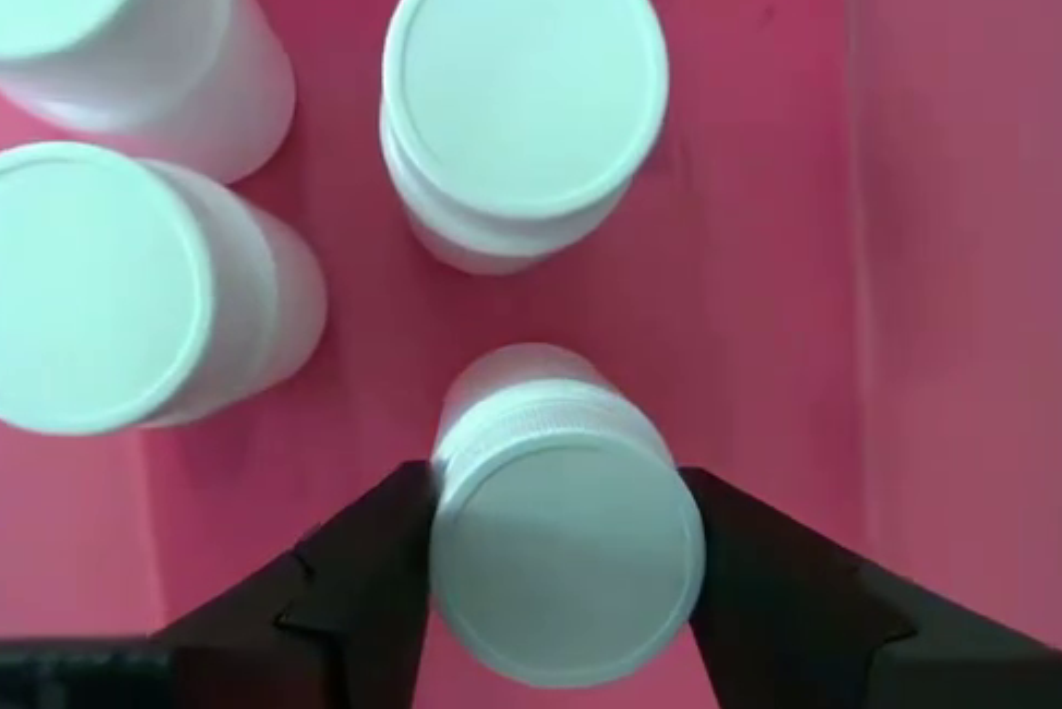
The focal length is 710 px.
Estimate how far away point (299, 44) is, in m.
0.151
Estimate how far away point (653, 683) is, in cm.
16.7
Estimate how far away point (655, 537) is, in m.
0.088
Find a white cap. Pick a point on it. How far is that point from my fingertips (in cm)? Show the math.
Where the fingertips would meet: at (565, 504), depth ≈ 11.0 cm
White cap: at (62, 262), depth ≈ 8.3 cm
Forward = object depth - fingertip depth = 8.3 - 11.0 = -2.7 cm
Right of the fingertips ≈ -6.2 cm
Down from the fingertips ≈ -3.3 cm
Total distance = sqrt(forward^2 + right^2 + down^2) = sqrt((-2.7)^2 + (-6.2)^2 + (-3.3)^2) = 7.5 cm
